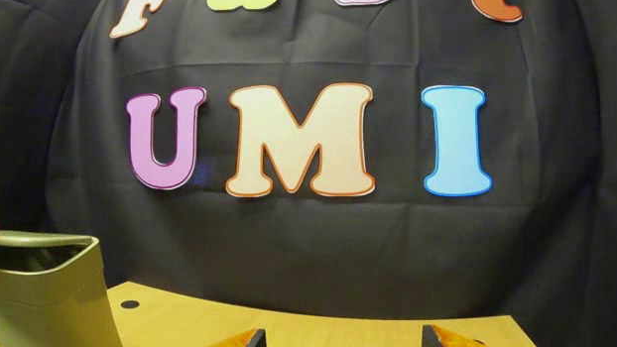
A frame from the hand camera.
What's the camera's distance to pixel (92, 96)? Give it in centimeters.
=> 89.5 cm.
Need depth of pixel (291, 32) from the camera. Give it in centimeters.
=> 77.9 cm.
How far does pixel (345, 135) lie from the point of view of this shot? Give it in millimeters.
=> 698 mm.
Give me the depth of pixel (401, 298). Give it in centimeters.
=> 65.0 cm.
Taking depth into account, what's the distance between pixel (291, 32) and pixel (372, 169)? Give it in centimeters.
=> 45.6 cm.
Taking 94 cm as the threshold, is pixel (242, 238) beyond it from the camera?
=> No.
